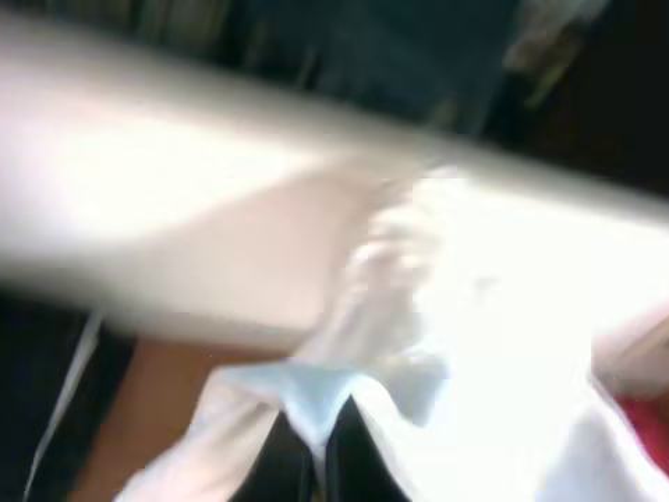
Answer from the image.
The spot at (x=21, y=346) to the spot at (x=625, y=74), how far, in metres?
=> approximately 0.971 metres
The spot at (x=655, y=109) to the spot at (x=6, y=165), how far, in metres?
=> approximately 0.925 metres
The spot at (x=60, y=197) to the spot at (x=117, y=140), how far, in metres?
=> approximately 0.113 metres
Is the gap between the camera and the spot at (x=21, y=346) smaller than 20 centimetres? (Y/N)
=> N
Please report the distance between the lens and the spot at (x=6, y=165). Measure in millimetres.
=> approximately 488 millimetres
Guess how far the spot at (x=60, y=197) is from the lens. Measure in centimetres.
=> approximately 52.4 centimetres
